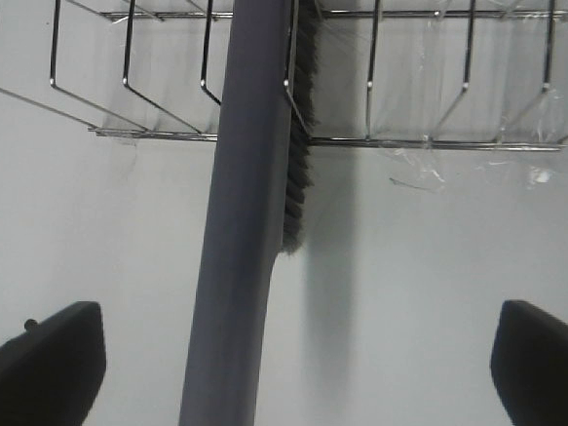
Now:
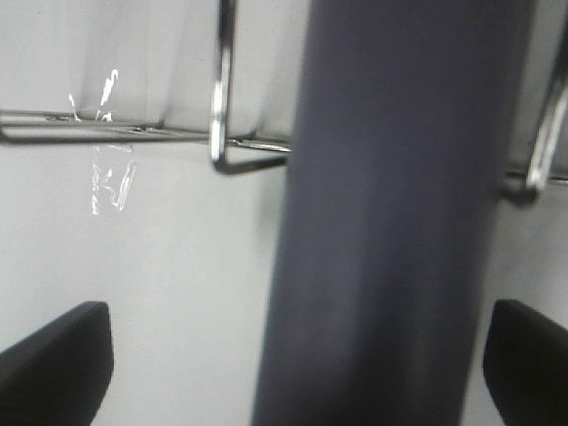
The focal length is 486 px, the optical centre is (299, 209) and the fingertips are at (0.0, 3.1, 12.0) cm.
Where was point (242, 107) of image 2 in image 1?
[201, 120]
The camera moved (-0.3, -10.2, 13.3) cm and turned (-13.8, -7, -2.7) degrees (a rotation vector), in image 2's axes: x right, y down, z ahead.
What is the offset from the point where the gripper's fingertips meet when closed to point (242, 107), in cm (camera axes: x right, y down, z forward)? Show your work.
Match in image 1: (201, 120)
Lens distortion: small
With the camera's turn undone = (201, 120) rotated by (13.8, 7, 2.7) degrees = (264, -10)
Disparity in y = -10 - 107 = -117 px
Pixels from centre = -10 - 209 = -219 px
Depth = (focal length · move down - pixels from centre · move ahead) / disparity = (486 · (-10.2) - (-219) · 13.3) / (-117) = (-4957.2 - (-2912.7)) / (-117) = -2044.5 / (-117) = 17.5 cm
Right of the camera = (x - centre x) · depth / focal length = (242 - 299) · 17.5 / 486 = -2.1 cm
Down from the camera = (y - centre y) · depth / focal length = (107 - 209) · 17.5 / 486 = -3.7 cm
Offset = (right, down, depth) - fingertips = (-2.1, -3.7, 17.5) - (0.0, 3.1, 12.0) = (-2.1, -6.8, 5.5) cm
Between the fingers? no
